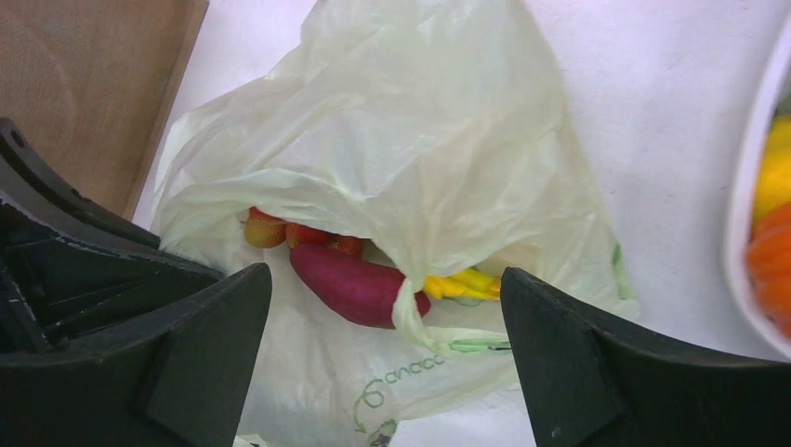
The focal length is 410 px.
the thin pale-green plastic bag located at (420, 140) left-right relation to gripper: Right.
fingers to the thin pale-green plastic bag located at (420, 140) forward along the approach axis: 7.6 centimeters.
